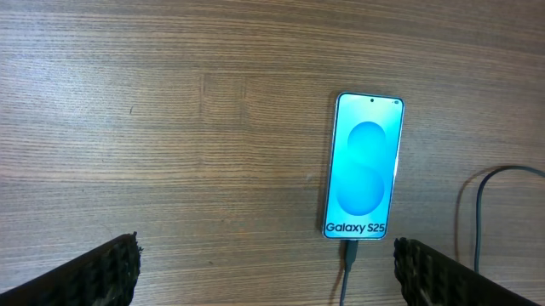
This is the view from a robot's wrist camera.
* **pixel column 519, row 178 distance from viewpoint:** 32 centimeters
* **lens-to-pixel column 198, row 123 distance:** 25 centimeters
* **pixel column 98, row 277 z distance from camera:** 7 centimeters
* **farther target (pixel column 462, row 282, pixel column 293, row 235):** Pixel column 293, row 235
